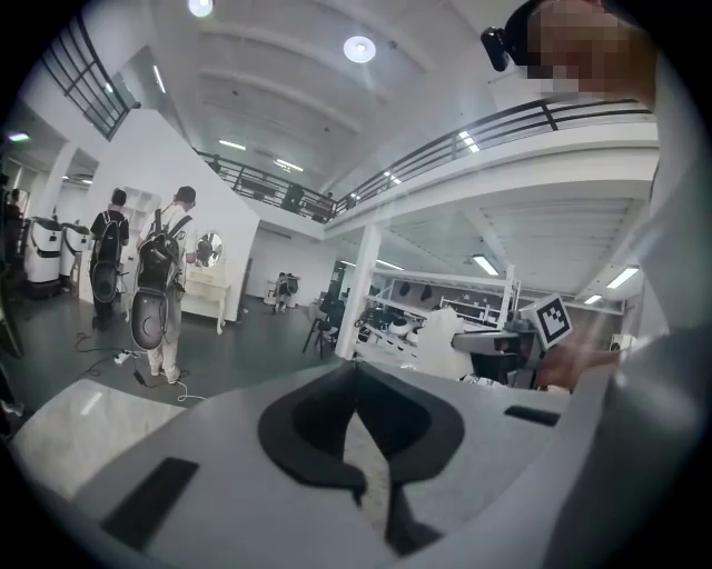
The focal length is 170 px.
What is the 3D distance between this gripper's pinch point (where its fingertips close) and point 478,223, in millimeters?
2636

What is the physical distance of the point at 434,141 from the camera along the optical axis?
202.9cm

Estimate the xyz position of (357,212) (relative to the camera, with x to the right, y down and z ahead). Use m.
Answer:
(0.045, -1.307, 3.056)

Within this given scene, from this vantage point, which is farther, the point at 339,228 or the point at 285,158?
the point at 285,158

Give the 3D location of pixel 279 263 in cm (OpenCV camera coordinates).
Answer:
(-235.5, -54.7, 496.9)

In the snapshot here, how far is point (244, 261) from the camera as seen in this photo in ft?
8.638

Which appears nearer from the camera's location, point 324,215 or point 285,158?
point 324,215

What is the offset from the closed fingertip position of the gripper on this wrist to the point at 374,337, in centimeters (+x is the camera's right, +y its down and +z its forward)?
(34.7, 99.2, 291.7)

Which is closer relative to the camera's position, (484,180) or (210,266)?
(484,180)

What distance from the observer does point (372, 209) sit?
2751 mm

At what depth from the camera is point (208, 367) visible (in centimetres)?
140.8

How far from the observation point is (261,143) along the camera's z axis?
4.822 metres

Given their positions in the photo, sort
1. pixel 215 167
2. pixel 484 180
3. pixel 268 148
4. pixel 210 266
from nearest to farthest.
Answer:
pixel 484 180 < pixel 210 266 < pixel 215 167 < pixel 268 148

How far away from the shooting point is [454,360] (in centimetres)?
20.7

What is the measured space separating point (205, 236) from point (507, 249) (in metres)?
5.446

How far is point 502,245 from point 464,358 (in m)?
3.549

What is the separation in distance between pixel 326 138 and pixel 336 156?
0.871 meters

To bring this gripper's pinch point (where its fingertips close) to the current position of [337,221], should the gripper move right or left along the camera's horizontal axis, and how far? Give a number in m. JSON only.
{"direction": "left", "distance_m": 0.424}

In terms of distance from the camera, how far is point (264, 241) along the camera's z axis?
15.198 feet

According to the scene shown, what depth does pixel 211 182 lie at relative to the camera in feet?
6.756

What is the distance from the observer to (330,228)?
14.302 ft

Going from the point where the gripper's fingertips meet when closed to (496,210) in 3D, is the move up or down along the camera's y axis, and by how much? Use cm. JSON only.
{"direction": "up", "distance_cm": 97.7}

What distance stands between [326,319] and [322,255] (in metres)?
3.154

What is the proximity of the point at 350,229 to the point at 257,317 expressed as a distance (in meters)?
2.867

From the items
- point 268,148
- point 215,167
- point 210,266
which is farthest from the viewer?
point 268,148

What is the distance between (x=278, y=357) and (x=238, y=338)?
0.780 metres

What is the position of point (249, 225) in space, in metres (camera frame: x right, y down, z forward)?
(-1.860, -0.997, 2.600)
